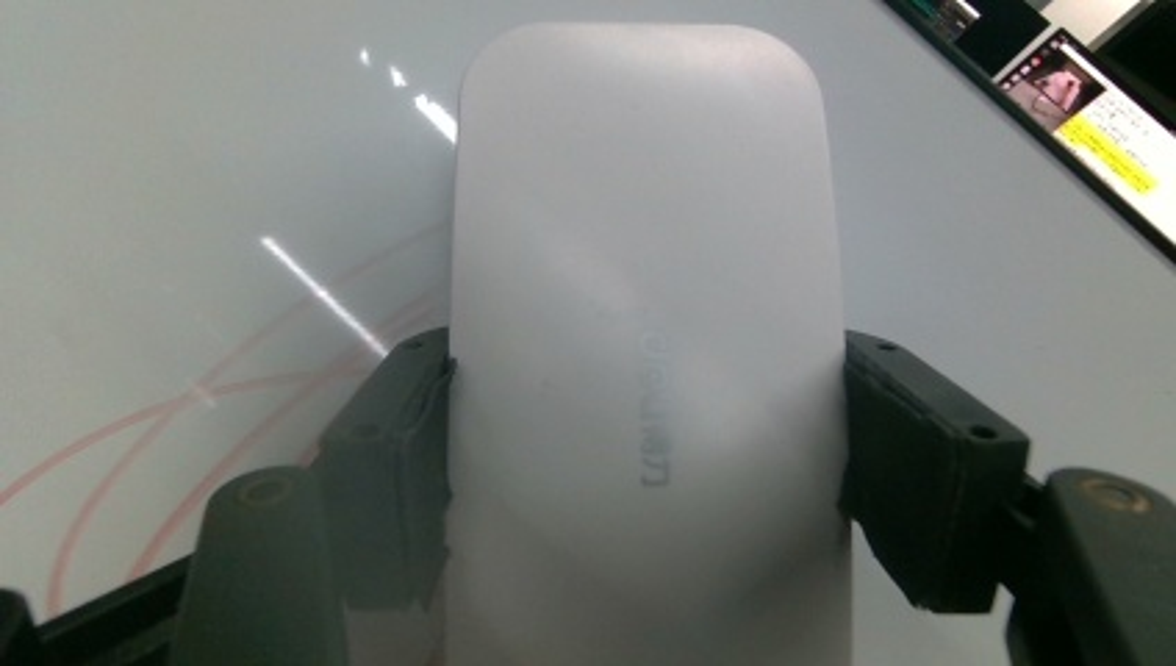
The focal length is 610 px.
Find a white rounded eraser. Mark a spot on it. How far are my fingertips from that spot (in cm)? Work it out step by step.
Where the fingertips would meet: at (634, 367), depth ≈ 11.2 cm
White rounded eraser: at (650, 542), depth ≈ 8.4 cm
Forward = object depth - fingertip depth = 8.4 - 11.2 = -2.8 cm
Right of the fingertips ≈ 0.0 cm
Down from the fingertips ≈ 2.3 cm
Straight-line distance = √(forward² + right² + down²) = √((-2.8)² + 0.0² + 2.3²) = 3.6 cm
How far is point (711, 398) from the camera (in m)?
0.087
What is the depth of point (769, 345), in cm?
8.9
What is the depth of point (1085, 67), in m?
1.246
